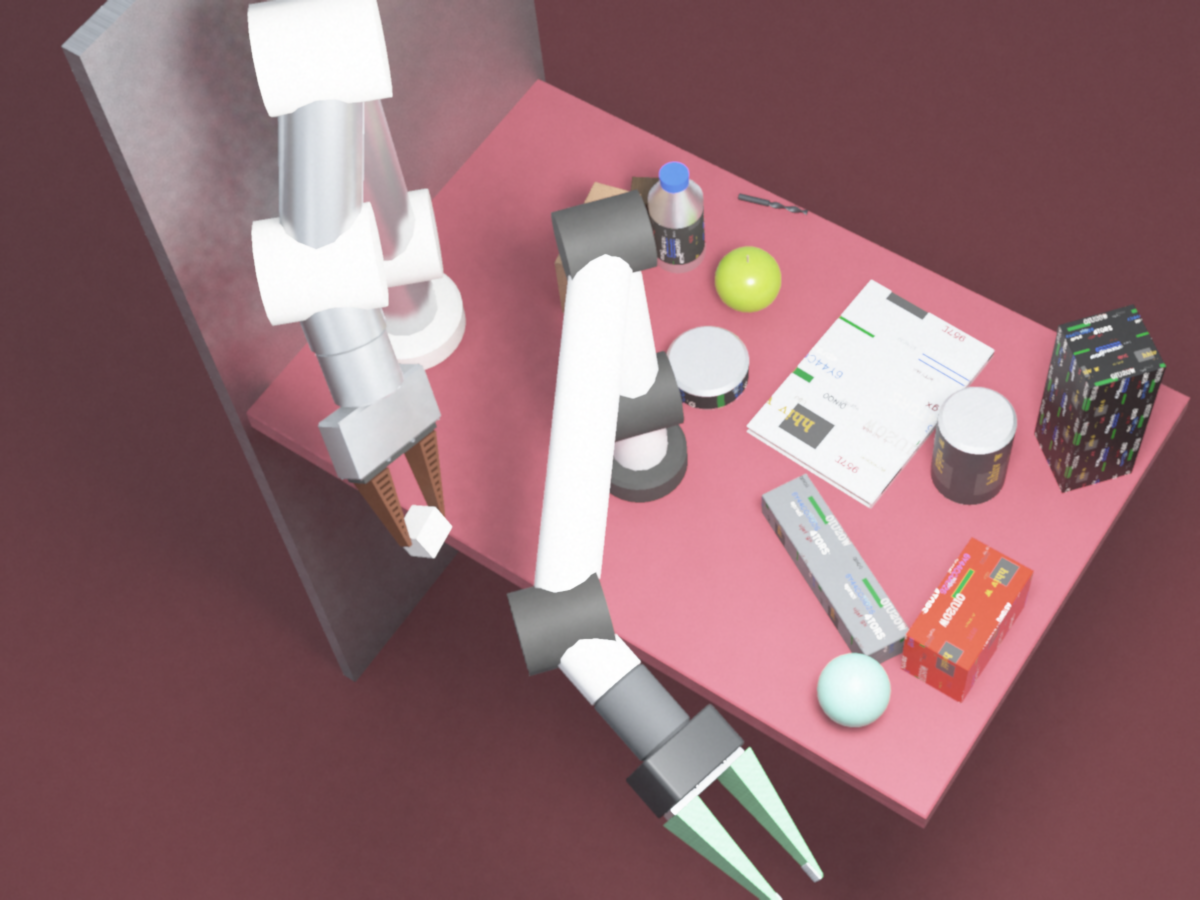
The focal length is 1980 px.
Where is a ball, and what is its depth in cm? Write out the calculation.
Pixel: (853, 690)
Opposite edges: (828, 663), (879, 715)
Apparent size = sqrt((879 - 828)**2 + (715 - 663)**2) = 73 px
Actual size ~ 6.6 cm
Distance = focal length * actual size / apparent size = 1980 * 6.6 / 73 = 179.0 cm
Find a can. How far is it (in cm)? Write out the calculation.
Pixel: (709, 367)
Opposite edges: (699, 327), (724, 406)
Apparent size = sqrt((724 - 699)**2 + (406 - 327)**2) = 83 px
Actual size ~ 8.8 cm
Distance = focal length * actual size / apparent size = 1980 * 8.8 / 83 = 209.9 cm
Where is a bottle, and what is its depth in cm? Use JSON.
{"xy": [677, 219], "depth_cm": 203.7}
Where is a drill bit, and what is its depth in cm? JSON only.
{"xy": [769, 203], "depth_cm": 214.8}
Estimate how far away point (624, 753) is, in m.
2.570
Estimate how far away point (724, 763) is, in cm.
167.7
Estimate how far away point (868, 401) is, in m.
2.007
